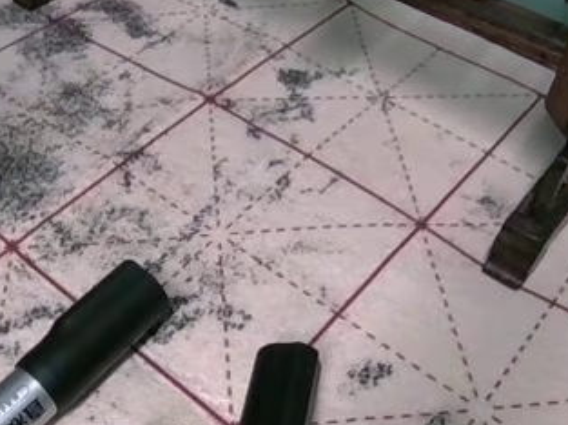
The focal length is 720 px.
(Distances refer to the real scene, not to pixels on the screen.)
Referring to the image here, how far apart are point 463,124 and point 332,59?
0.212ft

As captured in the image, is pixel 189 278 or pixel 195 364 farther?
pixel 189 278

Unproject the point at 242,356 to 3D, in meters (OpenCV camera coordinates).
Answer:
(-0.013, 0.043, 0.213)

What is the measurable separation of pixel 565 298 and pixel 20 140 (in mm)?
204

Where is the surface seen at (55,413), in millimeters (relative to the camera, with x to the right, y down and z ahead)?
(-62, 55, 190)

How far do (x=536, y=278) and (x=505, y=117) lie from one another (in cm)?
8.4

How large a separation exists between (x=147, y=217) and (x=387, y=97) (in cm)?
11.5

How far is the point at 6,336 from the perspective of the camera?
213 mm

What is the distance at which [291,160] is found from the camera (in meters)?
0.27

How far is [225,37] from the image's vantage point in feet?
1.07

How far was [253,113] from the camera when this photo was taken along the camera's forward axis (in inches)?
11.35

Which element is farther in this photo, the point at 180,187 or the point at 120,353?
the point at 180,187

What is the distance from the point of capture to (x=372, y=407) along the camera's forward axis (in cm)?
20.4

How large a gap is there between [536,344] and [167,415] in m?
0.11

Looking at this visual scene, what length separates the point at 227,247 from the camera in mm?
241

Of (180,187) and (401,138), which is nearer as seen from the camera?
(180,187)

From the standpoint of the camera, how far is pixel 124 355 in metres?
0.21

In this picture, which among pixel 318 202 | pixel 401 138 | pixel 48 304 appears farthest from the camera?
pixel 401 138

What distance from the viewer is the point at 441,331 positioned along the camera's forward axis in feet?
0.73

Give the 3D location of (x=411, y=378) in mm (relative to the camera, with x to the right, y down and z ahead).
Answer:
(37, 49, 211)

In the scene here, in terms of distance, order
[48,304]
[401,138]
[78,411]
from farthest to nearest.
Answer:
[401,138] → [48,304] → [78,411]

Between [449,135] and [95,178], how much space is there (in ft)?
0.45

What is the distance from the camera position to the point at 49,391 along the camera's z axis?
188 mm
